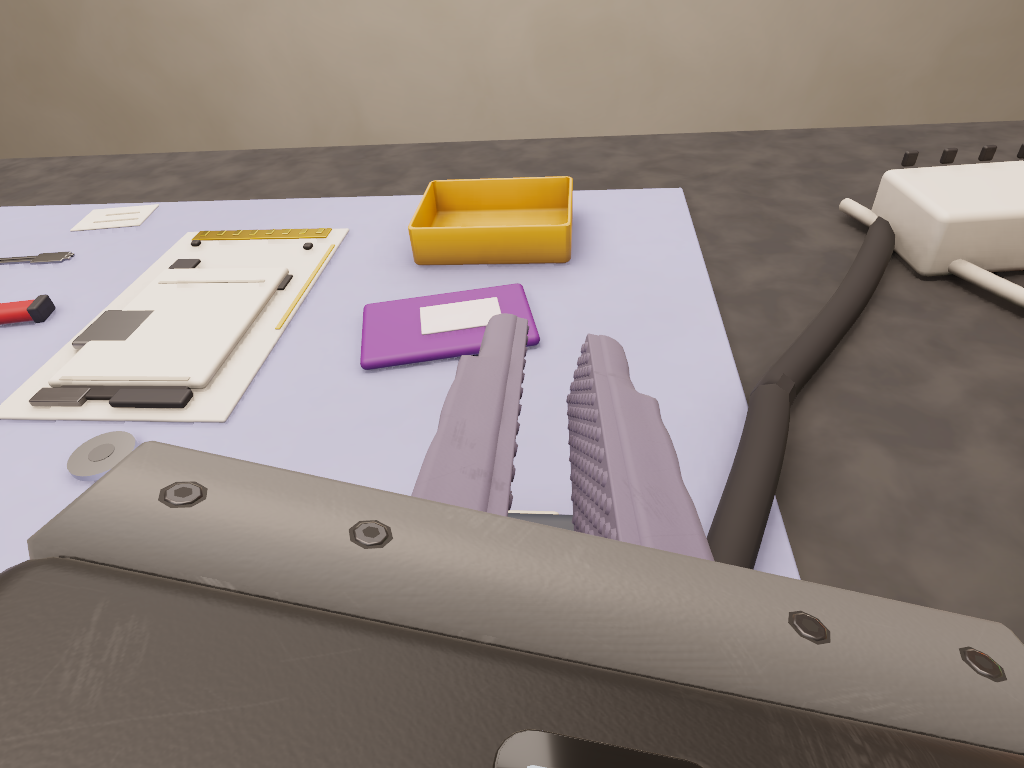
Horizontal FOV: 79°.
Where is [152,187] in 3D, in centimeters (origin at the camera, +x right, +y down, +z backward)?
(-41.6, -22.7, -71.5)

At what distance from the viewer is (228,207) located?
63.6 centimetres

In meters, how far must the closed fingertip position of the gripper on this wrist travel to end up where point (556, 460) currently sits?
0.156

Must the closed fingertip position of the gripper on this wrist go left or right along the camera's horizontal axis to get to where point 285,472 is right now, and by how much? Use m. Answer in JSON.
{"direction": "left", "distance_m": 0.038}

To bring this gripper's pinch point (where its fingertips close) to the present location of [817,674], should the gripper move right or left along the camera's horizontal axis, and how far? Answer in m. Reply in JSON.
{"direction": "right", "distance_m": 0.021}

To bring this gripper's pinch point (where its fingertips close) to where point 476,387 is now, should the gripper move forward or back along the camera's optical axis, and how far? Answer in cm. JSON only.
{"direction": "back", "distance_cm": 5.5}

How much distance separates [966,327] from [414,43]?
2.083m

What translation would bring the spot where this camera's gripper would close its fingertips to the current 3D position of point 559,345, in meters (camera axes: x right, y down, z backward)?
(0.021, -0.019, -0.228)

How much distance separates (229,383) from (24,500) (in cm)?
12.2

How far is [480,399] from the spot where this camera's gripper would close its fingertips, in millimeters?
63

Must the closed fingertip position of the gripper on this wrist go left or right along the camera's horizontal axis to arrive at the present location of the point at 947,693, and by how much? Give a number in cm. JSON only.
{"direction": "right", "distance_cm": 3.5}

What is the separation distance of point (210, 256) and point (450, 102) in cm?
185.3

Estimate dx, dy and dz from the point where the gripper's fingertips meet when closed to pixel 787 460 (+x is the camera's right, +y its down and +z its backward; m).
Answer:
(0.137, 0.048, -0.147)

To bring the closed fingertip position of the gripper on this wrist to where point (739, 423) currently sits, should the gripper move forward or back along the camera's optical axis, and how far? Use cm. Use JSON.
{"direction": "forward", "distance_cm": 16.1}

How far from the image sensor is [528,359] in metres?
0.404

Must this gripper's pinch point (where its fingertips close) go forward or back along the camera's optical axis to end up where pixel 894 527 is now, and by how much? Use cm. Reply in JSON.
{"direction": "forward", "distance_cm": 11.0}

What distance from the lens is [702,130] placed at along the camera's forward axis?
2.159 m

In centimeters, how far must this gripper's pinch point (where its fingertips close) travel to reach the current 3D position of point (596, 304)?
27.4

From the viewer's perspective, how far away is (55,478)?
0.348m

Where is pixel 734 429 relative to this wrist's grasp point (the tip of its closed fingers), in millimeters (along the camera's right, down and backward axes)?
(112, 32, -157)
